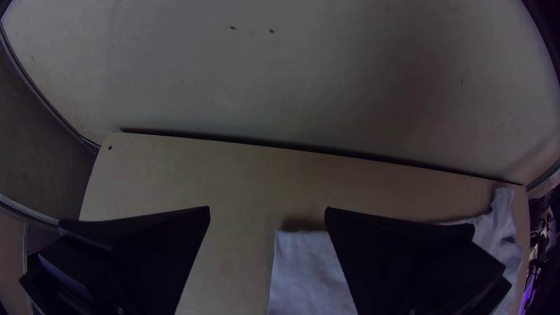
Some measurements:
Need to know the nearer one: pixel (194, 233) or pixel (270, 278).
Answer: Pixel (194, 233).
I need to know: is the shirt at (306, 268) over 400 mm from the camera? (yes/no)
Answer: No.
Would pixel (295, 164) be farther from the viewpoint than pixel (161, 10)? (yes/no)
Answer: Yes.
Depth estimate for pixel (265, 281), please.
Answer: Roughly 175 mm.
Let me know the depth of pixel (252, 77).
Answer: Roughly 179 mm.
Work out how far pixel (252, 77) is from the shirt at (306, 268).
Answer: Roughly 199 mm.
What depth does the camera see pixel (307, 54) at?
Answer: Roughly 150 mm.
